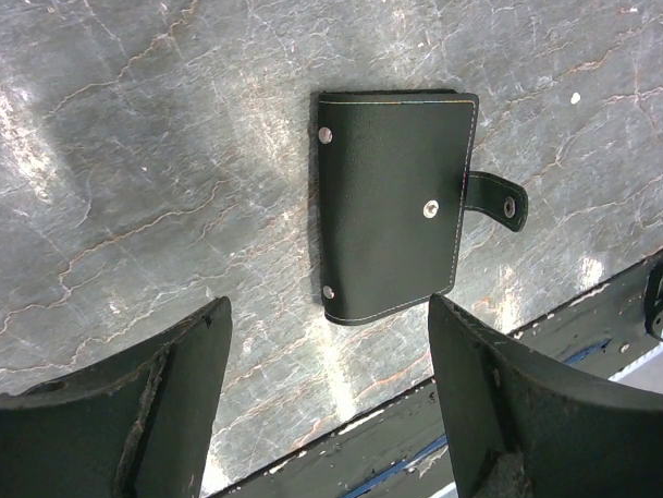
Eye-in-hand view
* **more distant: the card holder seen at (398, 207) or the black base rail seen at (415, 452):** The black base rail.
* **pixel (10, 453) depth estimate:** 5.2 centimetres.
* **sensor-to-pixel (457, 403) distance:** 11.4 centimetres.
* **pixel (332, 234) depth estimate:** 19.1 centimetres.
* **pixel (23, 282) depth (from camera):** 15.5 centimetres.
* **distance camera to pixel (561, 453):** 6.3 centimetres.
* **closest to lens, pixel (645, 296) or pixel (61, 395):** Pixel (61, 395).
